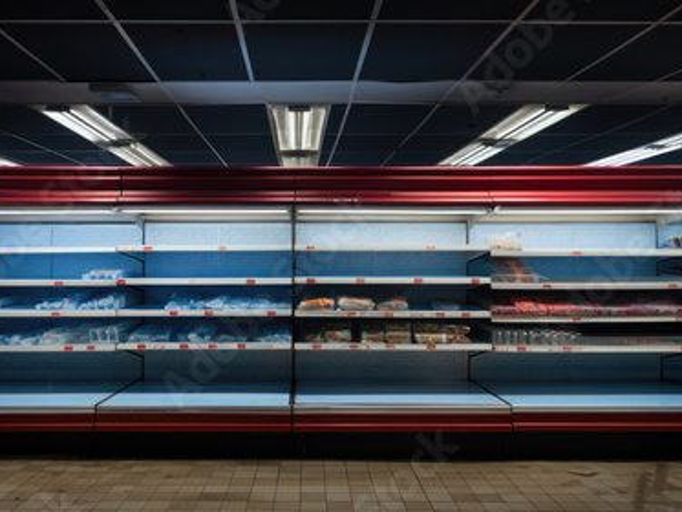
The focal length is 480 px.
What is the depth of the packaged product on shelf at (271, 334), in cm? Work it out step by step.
Edges: (252, 338), (291, 338)
Physical size: about 32.6 cm
Apparent size = 291 - 252 = 39 px
Depth = focal length * physical size / apparent size = 480 * 32.6 / 39 = 401.2 cm
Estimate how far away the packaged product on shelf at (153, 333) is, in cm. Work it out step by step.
Edges: (129, 333), (172, 333)
Physical size: about 36.2 cm
Apparent size = 172 - 129 = 43 px
Depth = focal length * physical size / apparent size = 480 * 36.2 / 43 = 404.1 cm
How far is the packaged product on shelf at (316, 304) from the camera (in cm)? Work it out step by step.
Edges: (297, 305), (335, 303)
Physical size: about 30.7 cm
Apparent size = sqrt((335 - 297)^2 + (305 - 303)^2) = 38 px
Depth = focal length * physical size / apparent size = 480 * 30.7 / 38 = 387.8 cm
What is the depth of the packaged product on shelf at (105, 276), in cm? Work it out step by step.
Edges: (81, 275), (124, 275)
Physical size: about 35.8 cm
Apparent size = 124 - 81 = 43 px
Depth = focal length * physical size / apparent size = 480 * 35.8 / 43 = 399.6 cm
